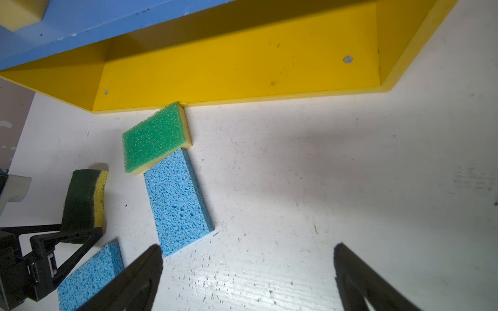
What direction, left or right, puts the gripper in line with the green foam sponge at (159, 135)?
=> Left
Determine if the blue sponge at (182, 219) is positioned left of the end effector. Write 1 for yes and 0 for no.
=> 1
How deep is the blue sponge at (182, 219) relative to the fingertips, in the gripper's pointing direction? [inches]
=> Approximately 4.2 in
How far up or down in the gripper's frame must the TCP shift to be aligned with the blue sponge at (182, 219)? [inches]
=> 3.5 in down
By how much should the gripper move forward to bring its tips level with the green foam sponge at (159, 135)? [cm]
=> Approximately 18.9 cm
